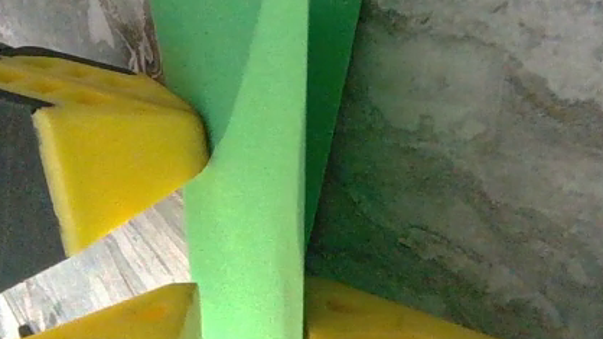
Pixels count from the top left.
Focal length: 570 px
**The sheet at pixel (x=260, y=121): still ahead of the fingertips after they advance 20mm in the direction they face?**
yep

